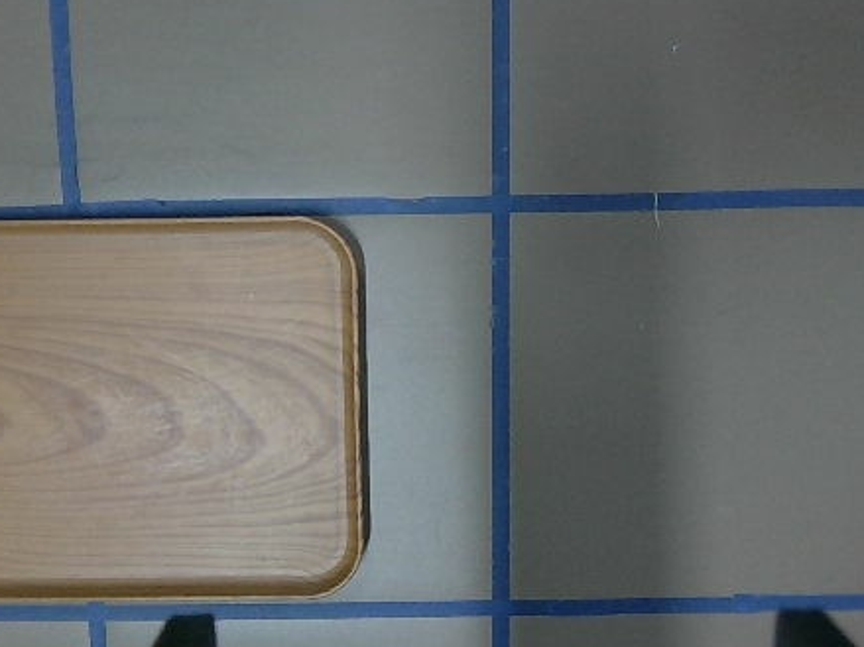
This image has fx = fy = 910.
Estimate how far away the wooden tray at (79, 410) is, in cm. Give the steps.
Actual size ≈ 22.2 cm
Edge pixels: (85, 222), (90, 596)
Apparent size = √((90 − 85)² + (596 − 222)²) = 374 px
Distance from the camera = focal length × actual size ÷ apparent size = 910 × 22.2 ÷ 374 = 54.0 cm
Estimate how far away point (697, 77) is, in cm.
50.3
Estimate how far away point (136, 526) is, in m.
0.54
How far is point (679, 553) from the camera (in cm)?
53.8
